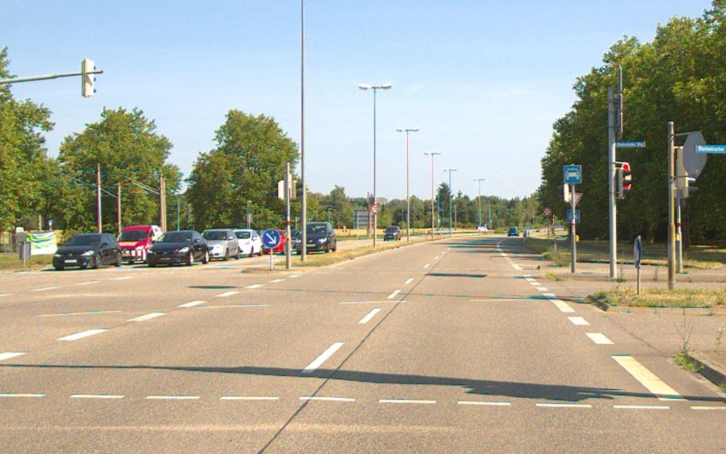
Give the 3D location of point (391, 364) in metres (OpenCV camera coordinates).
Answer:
(0.32, 1.47, 12.10)

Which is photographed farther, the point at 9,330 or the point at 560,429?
the point at 9,330

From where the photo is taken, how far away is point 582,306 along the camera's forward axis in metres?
20.9

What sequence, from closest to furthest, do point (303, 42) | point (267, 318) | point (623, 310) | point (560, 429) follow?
point (560, 429) < point (267, 318) < point (623, 310) < point (303, 42)

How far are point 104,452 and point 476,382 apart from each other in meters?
4.31

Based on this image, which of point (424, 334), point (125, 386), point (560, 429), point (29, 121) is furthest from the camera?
point (29, 121)

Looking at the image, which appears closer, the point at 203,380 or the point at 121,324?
the point at 203,380

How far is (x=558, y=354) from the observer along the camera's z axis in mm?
13264

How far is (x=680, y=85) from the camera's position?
60.1 meters

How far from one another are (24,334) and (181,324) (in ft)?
8.22

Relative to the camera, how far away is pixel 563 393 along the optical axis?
32.7 feet

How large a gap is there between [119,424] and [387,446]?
220 cm

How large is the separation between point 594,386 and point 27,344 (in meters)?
7.66

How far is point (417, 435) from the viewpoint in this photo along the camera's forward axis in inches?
315

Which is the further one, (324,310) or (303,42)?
(303,42)

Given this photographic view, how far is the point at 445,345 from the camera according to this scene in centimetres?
1420

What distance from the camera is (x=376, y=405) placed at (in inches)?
367

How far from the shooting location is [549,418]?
8619mm

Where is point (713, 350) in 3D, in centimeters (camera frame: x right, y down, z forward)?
(427, 144, 1282)

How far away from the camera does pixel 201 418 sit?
872cm

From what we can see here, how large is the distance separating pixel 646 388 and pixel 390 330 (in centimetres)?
622

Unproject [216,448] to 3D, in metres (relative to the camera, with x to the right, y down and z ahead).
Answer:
(-0.99, 1.44, 7.48)

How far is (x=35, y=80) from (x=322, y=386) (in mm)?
29321
